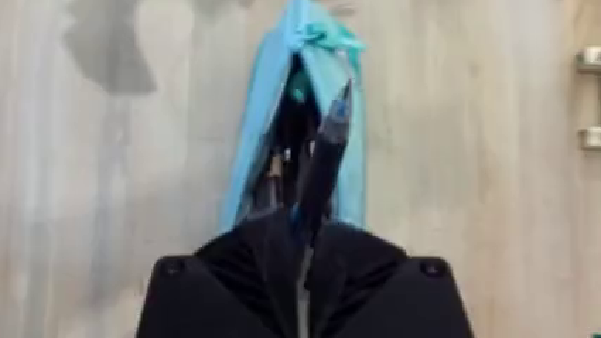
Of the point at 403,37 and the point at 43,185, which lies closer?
the point at 43,185

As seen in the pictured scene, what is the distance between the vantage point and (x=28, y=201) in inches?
15.78

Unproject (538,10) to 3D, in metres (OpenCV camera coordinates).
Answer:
(0.204, -0.136, 0.451)

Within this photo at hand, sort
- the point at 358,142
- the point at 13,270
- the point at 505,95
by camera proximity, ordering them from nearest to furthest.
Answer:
the point at 358,142 → the point at 13,270 → the point at 505,95

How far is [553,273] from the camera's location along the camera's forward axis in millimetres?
412

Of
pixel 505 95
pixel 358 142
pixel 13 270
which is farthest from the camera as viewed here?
pixel 505 95

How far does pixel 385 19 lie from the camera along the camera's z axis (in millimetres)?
442

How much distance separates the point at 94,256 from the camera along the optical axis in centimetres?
39.6

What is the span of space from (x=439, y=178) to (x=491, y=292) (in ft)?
0.323

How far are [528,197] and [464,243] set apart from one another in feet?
0.218

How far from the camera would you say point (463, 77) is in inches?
17.20

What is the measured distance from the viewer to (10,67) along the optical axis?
0.418 m

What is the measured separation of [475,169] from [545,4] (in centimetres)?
16.0

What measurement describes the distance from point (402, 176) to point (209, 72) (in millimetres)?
178

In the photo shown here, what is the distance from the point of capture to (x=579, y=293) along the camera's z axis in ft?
1.346

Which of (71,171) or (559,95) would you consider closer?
(71,171)

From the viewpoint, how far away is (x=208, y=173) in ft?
1.350

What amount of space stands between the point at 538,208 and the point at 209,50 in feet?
0.977

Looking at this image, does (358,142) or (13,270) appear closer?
(358,142)

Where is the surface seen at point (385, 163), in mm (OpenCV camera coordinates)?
(69, -4, 420)

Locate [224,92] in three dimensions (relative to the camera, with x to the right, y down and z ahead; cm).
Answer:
(-6.2, -6.2, 42.4)

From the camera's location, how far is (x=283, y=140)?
1.162ft

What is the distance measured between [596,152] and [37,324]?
46.6 centimetres
